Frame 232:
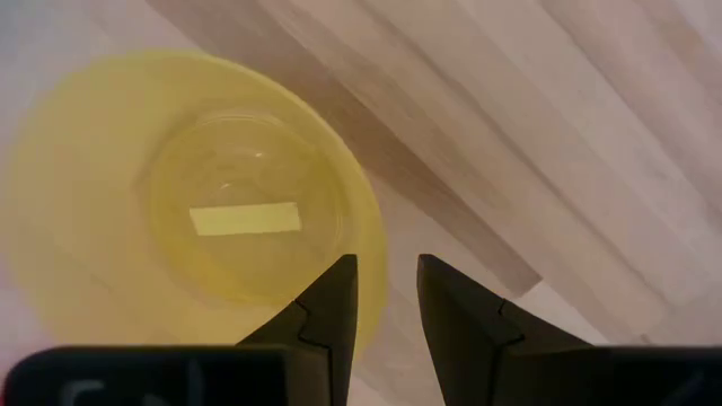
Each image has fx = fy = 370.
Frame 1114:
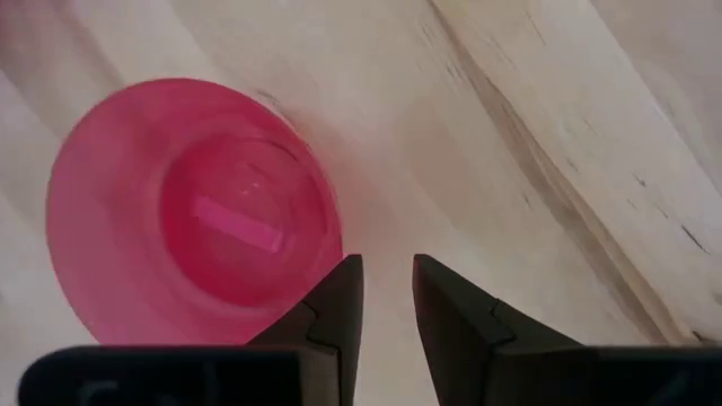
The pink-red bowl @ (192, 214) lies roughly 115 millimetres from the fingertips.
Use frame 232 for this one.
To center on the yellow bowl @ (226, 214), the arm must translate left.
